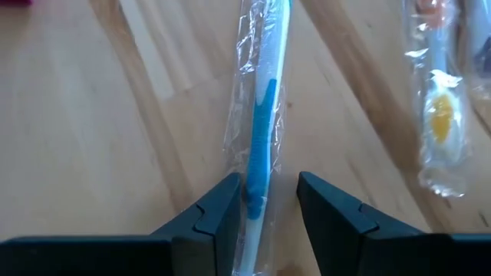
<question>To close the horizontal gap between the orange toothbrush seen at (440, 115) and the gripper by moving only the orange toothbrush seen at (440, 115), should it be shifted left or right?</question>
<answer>left</answer>
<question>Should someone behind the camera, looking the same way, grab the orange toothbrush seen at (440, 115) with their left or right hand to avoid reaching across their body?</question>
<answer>right</answer>
